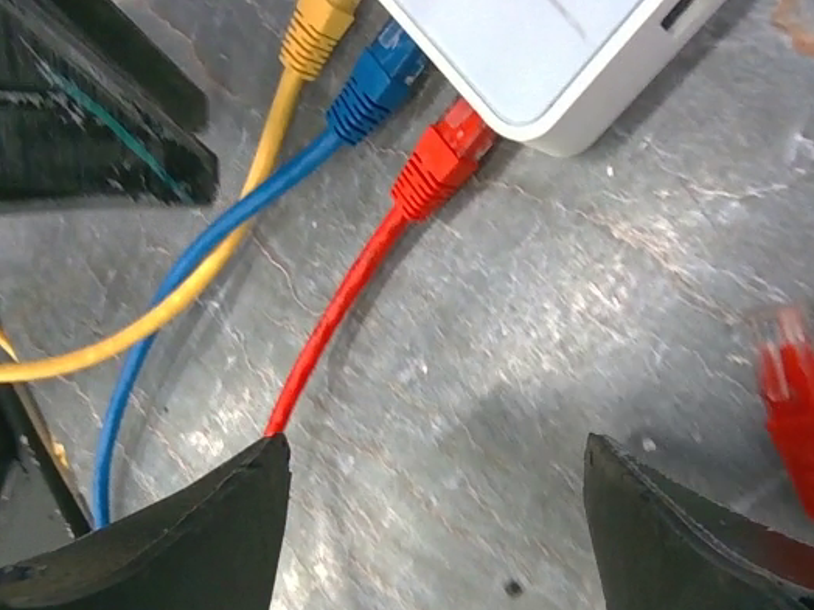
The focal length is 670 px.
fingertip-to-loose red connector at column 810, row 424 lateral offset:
right by 3 inches
